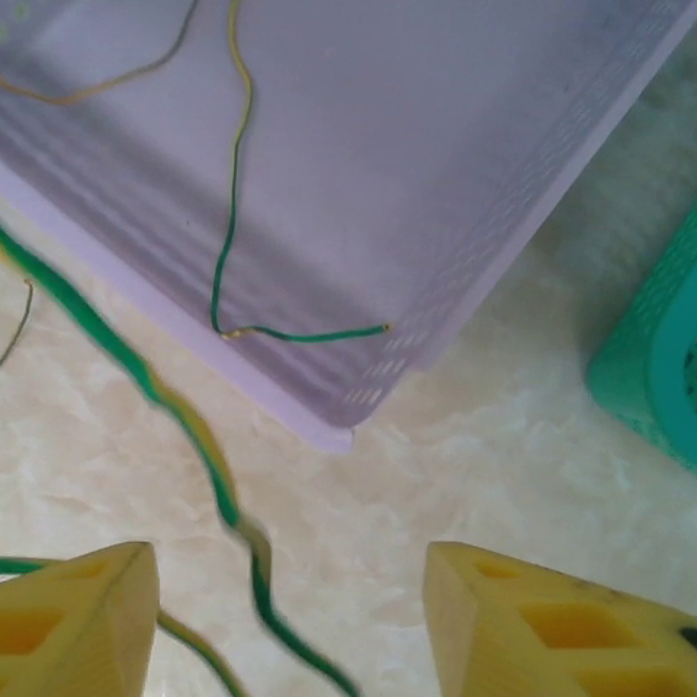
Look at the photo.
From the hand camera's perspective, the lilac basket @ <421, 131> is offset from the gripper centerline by 5 centimetres up.
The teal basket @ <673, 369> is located 16 centimetres from the end effector's fingertips.
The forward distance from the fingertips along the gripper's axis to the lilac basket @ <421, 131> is 25 centimetres.
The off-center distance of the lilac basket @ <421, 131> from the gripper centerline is 7 centimetres to the right.
